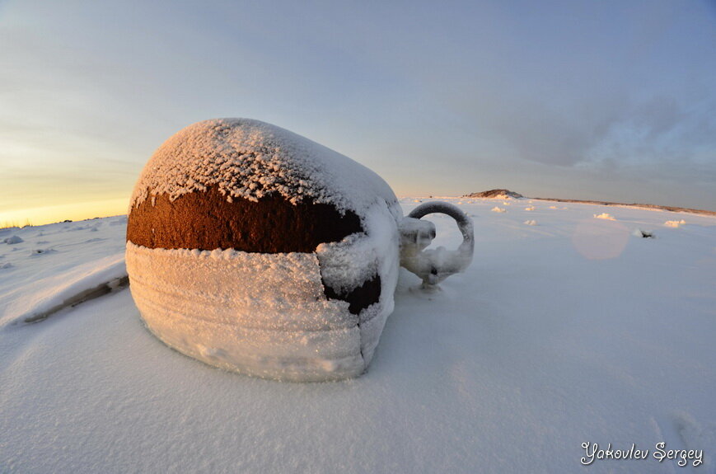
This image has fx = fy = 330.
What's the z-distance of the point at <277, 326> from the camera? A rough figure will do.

about 99 centimetres

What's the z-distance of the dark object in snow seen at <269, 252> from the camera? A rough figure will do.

about 97 centimetres

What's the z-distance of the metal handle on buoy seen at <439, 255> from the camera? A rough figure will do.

about 148 centimetres

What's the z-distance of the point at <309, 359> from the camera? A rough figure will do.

about 100 centimetres

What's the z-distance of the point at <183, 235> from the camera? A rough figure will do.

about 104 centimetres

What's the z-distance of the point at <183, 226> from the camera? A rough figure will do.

about 104 centimetres

